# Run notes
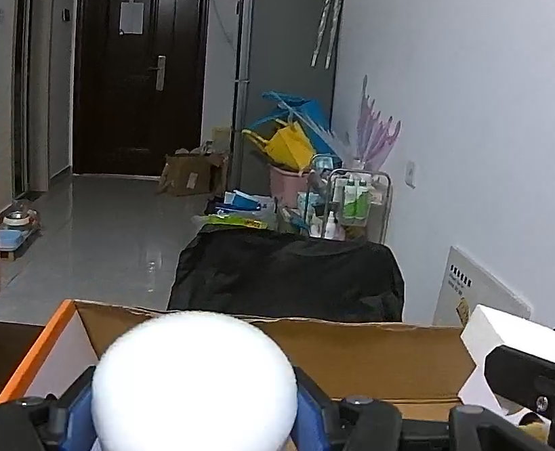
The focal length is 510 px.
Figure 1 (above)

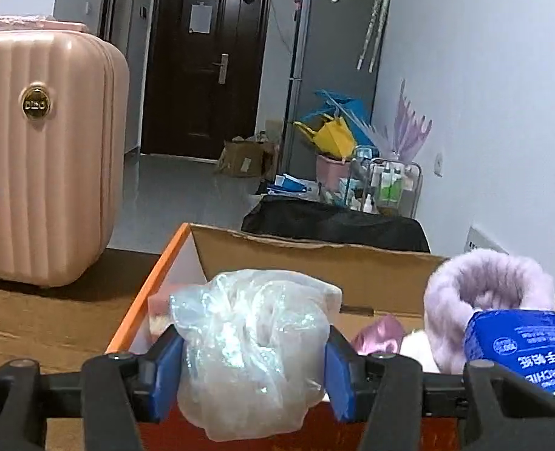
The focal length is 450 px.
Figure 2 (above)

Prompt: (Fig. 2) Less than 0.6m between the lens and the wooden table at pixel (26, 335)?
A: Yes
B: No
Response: A: Yes

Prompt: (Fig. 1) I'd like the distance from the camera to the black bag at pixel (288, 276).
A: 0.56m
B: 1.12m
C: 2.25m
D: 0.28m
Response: B: 1.12m

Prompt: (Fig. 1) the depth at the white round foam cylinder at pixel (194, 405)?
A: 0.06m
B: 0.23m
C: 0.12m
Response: C: 0.12m

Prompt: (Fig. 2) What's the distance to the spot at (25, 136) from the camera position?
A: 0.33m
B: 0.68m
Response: A: 0.33m

